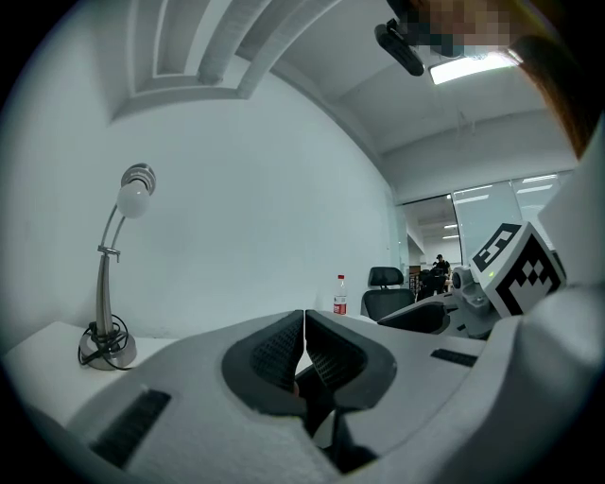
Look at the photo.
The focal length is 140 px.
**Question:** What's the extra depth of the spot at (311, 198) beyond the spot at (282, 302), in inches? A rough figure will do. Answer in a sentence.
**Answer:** The offset in depth of the spot at (311, 198) relative to the spot at (282, 302) is 8 inches.

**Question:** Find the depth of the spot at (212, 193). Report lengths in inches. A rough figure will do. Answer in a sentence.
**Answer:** From the viewpoint of this photo, the spot at (212, 193) is 18 inches away.

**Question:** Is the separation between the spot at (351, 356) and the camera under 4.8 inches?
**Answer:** Yes

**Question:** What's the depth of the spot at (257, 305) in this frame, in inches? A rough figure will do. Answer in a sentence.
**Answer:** Judging by eye, the spot at (257, 305) is 20 inches from the camera.

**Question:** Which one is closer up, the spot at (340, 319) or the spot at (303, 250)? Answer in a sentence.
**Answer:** Between the spot at (340, 319) and the spot at (303, 250), the lens is nearest to the spot at (340, 319).

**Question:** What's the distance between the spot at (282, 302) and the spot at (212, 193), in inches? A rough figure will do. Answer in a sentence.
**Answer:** Measured point to point, the spot at (282, 302) and the spot at (212, 193) are 20 inches apart.

